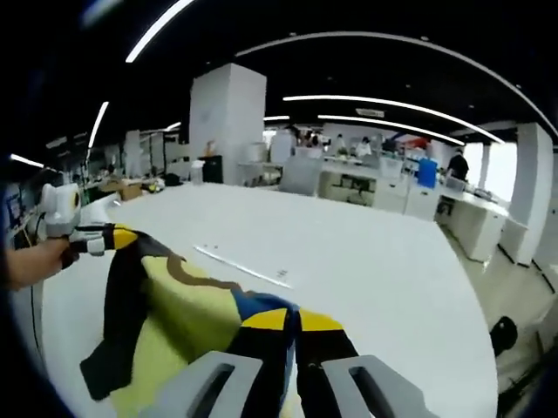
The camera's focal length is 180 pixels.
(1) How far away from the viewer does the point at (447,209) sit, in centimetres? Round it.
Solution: Its depth is about 252 centimetres.
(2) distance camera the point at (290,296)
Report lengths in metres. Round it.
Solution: 0.32 metres from the camera.
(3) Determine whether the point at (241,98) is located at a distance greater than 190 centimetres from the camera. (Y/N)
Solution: Y
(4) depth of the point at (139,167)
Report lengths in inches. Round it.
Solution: 163 inches.
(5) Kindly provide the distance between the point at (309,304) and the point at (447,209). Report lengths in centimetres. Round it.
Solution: Estimated: 371 centimetres.
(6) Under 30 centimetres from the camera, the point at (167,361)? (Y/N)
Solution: Y
